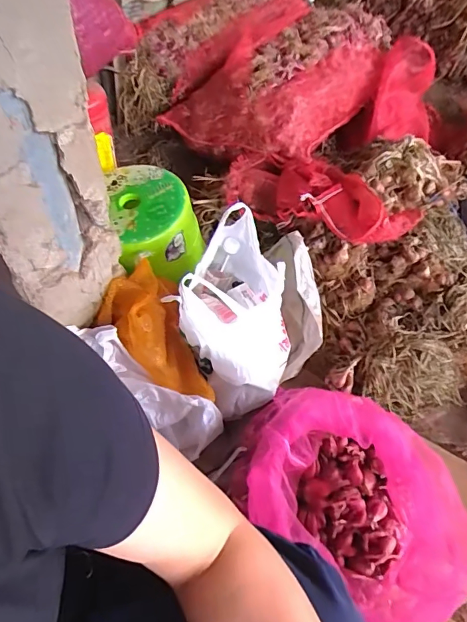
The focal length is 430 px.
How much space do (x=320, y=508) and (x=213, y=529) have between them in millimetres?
390

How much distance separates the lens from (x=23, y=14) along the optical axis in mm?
426

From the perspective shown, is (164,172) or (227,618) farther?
(164,172)

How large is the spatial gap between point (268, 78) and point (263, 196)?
310mm

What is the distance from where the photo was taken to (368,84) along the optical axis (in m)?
1.340

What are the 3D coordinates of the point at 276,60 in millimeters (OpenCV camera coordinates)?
(117, -676, 1165)

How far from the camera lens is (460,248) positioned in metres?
1.003

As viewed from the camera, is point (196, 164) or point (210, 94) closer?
point (210, 94)

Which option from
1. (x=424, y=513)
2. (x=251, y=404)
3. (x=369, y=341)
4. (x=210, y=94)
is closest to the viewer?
(x=424, y=513)

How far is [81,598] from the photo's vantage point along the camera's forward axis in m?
0.380

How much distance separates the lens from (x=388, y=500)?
26.33 inches

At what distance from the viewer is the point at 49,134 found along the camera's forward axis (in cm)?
53.0

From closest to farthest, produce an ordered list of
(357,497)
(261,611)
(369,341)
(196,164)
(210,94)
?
(261,611), (357,497), (369,341), (210,94), (196,164)

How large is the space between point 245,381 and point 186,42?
102.7 centimetres

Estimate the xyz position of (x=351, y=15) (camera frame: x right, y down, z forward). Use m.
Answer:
(0.375, -0.940, 1.376)

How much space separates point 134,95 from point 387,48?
85.5 cm

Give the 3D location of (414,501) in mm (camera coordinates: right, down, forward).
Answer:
(250, 263, 596)

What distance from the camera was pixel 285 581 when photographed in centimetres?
31.6

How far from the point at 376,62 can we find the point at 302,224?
755 mm

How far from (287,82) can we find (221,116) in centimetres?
19.0

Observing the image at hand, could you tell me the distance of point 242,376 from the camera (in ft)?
2.509

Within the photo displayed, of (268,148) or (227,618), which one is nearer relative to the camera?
(227,618)

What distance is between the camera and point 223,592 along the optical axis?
12.20 inches
